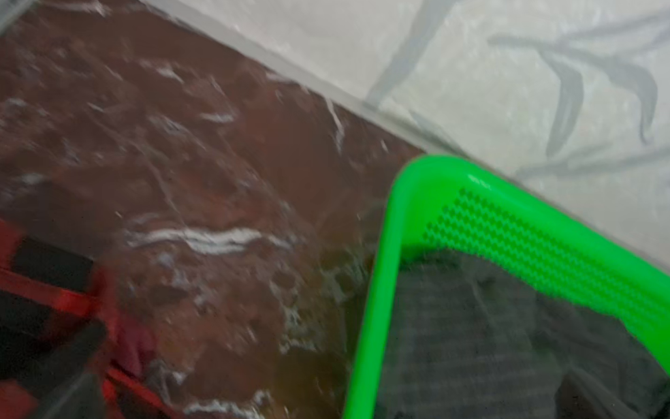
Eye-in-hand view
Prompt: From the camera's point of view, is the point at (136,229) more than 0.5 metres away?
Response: no

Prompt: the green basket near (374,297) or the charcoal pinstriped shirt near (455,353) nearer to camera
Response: the green basket

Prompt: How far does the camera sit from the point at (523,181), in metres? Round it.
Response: 0.58 metres

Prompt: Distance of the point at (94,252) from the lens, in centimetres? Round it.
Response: 33 centimetres

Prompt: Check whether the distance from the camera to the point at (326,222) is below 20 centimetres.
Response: no

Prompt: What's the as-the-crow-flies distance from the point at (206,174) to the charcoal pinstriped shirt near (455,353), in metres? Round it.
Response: 0.24 metres

